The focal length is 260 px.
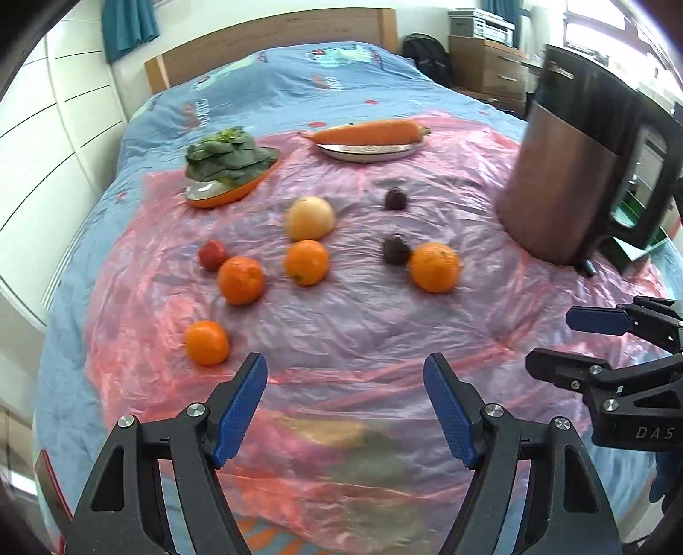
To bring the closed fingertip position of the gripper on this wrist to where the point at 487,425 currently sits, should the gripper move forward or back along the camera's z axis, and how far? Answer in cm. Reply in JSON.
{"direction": "back", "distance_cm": 6.6}

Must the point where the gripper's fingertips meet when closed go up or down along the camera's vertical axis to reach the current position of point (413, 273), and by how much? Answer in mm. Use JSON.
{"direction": "up", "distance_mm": 48}

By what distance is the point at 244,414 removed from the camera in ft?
0.276

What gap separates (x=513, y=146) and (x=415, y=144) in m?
0.211

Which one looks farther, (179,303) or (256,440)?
(179,303)

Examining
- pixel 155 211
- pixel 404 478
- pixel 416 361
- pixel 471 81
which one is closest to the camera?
pixel 404 478

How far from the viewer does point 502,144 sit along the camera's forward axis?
402 mm

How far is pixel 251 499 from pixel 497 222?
36.6cm

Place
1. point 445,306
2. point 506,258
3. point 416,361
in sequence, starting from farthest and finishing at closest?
point 506,258
point 445,306
point 416,361

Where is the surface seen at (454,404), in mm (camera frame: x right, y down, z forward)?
(38, 40, 78)

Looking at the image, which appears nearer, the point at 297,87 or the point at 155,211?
the point at 155,211

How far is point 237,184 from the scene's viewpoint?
344 millimetres

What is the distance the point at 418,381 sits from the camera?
0.569 feet

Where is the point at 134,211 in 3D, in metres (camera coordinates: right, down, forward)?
(-0.420, -0.155, 0.387)

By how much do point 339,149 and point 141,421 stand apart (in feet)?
1.416

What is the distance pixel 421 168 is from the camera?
0.319 m

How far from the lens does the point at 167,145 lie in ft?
2.210

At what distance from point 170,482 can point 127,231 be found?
40.1cm

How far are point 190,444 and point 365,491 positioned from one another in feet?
0.419

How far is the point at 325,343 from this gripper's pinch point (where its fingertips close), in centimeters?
6.8

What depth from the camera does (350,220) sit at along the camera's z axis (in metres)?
0.283

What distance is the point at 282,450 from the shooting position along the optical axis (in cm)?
15.0

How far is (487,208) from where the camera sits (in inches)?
11.07

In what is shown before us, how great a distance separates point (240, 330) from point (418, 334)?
146mm

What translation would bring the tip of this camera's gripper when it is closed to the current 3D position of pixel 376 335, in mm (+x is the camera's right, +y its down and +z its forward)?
(26, 2, 67)

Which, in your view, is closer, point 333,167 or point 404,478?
point 404,478

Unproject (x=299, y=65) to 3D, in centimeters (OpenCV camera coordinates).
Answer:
(-17.7, -91.6, 77.7)
